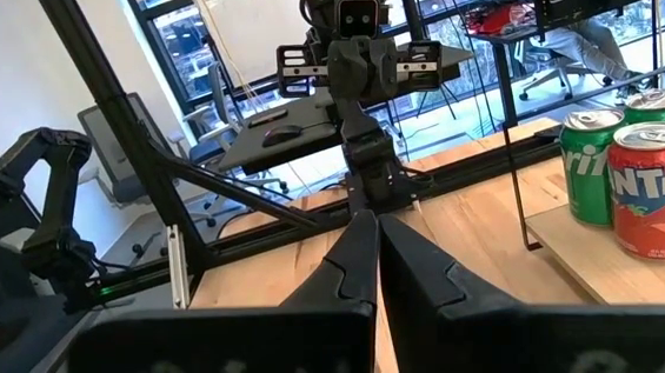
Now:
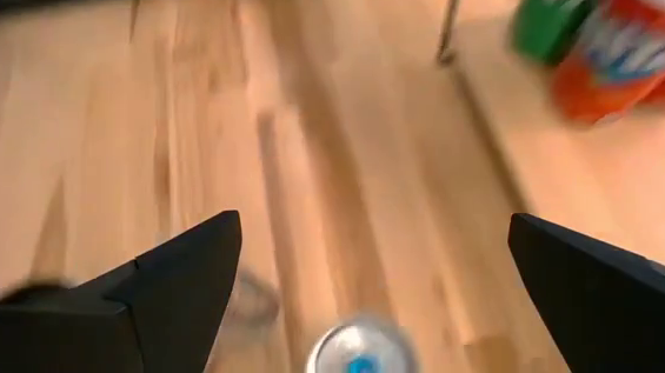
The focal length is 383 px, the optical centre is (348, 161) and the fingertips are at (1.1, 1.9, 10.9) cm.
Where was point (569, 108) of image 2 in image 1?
[638, 250]
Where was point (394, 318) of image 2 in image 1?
out of view
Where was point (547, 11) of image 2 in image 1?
[584, 182]
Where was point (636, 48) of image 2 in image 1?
[643, 177]
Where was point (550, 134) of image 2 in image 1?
[632, 274]
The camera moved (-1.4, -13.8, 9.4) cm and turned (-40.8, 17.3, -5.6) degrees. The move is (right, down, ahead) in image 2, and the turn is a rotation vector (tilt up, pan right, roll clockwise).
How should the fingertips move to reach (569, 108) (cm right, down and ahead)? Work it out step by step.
In image 1: (638, 250)
Lens distortion: small
Without the rotation = (638, 250) rotated by (40.8, -17.3, 5.6) degrees = (501, -11)
Shift in y = -11 − 108 = -119 px
Pixels from centre = -11 − 161 = -172 px
Depth = (focal length × move down − pixels from centre × move ahead) / shift = (383 × (-13.8) − (-172) × 9.4) / (-119) = (-5285.4 − (-1616.8)) / (-119) = -3668.6 / (-119) = 30.8 cm
Right of the camera = (x − centre x) × depth / focal length = (569 − 348) × 30.8 / 383 = 17.8 cm
Down from the camera = (y − centre y) × depth / focal length = (108 − 161) × 30.8 / 383 = -4.3 cm
Offset = (right, down, depth) − fingertips = (17.8, -4.3, 30.8) − (1.1, 1.9, 10.9) = (16.7, -6.2, 19.9) cm
Would the fingertips close on that exact spot? no
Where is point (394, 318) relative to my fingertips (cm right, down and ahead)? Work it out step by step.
In image 1: out of view, so can't triangulate
Estimated depth ≈ 30.2 cm
Right of the camera = (x − centre x) × depth / focal length = (394 − 348) × 30.2 / 383 = 3.6 cm
Down from the camera = (y − centre y) × depth / focal length = (318 − 161) × 30.2 / 383 = 12.4 cm
Offset = (right, down, depth) − fingertips = (3.6, 12.4, 30.2) − (1.1, 1.9, 10.9) = (2.5, 10.5, 19.3) cm
Would the fingertips close on that exact spot? no
